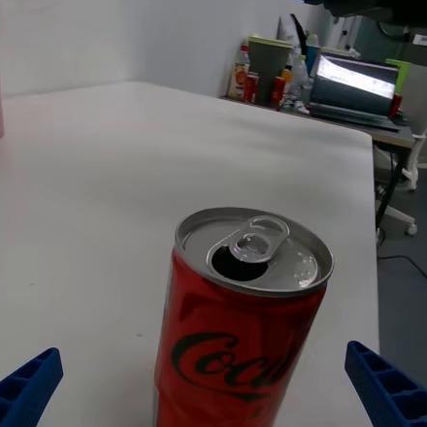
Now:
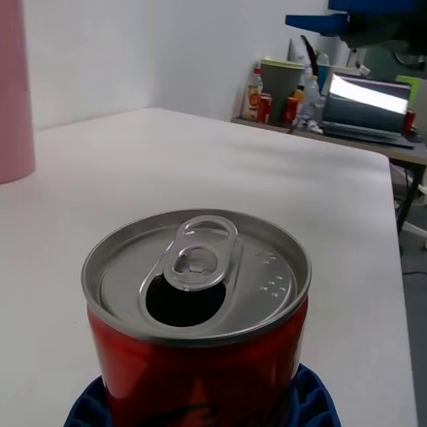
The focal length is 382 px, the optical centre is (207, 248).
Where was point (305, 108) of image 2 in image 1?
[292, 88]
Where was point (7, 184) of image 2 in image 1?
out of view
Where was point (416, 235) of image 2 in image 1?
[400, 220]
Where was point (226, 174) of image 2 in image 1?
[206, 146]
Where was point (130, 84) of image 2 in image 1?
[110, 55]
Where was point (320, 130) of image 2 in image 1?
[307, 111]
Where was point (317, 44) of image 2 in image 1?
[307, 23]
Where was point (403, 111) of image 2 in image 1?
[390, 95]
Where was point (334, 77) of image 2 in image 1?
[322, 58]
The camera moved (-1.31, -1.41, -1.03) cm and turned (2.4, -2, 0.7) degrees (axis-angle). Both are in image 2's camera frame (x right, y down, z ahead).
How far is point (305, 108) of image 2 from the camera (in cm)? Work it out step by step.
Match in image 1: (292, 88)
Lens distortion: small
Corrected for the turn = (292, 88) rotated by (-2.4, 2, -0.7) degrees = (303, 104)
Shift in y = 104 - 108 = -4 px, too small to triangulate
Estimated depth ~ 181.9 cm
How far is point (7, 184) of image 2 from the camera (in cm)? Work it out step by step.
Match in image 1: out of view, so can't triangulate
Estimated depth ~ 45.4 cm
